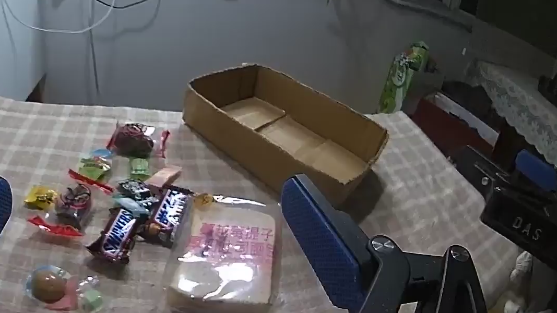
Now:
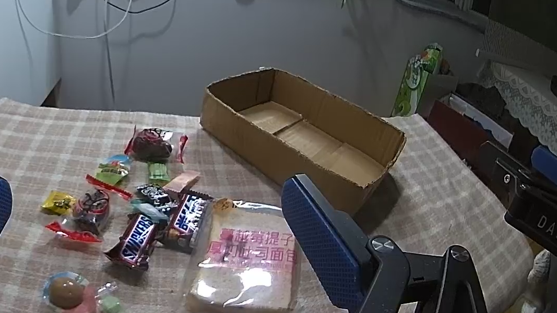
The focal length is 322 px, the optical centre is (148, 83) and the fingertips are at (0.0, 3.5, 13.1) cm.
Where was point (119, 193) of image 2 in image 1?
[100, 187]
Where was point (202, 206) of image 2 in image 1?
[183, 200]
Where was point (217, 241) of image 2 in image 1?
[197, 236]
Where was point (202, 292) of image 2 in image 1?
[183, 286]
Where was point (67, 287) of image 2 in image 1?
[50, 281]
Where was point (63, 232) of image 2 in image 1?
[45, 226]
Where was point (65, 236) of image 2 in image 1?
[47, 230]
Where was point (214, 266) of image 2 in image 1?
[194, 260]
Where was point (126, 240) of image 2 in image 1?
[107, 234]
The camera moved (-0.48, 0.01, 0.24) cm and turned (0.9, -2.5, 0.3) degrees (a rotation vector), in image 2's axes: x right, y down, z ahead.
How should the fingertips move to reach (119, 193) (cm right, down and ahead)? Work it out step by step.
Same point in image 1: (100, 187)
Lens distortion: small
Without the rotation = (100, 187) rotated by (-0.9, 2.5, -0.3) degrees = (115, 192)
Disparity in x = 115 − 119 = -4 px, too small to triangulate
Estimated depth ≈ 32.0 cm
Right of the camera ≈ -3.0 cm
Down from the camera ≈ 11.4 cm
Offset = (right, down, depth) − fingertips = (-3.0, 11.4, 32.0) − (0.0, 3.5, 13.1) = (-3.0, 7.9, 18.9) cm
Between the fingers? no
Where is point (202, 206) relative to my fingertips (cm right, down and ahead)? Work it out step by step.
Same point in image 1: (183, 200)
Lens distortion: small
Without the rotation = (183, 200) rotated by (-0.9, 2.5, -0.3) degrees = (198, 206)
Disparity in x = 198 − 202 = -4 px, too small to triangulate
Estimated depth ≈ 30.0 cm
Right of the camera ≈ 5.4 cm
Down from the camera ≈ 12.1 cm
Offset = (right, down, depth) − fingertips = (5.4, 12.1, 30.0) − (0.0, 3.5, 13.1) = (5.4, 8.6, 16.9) cm
Between the fingers? no
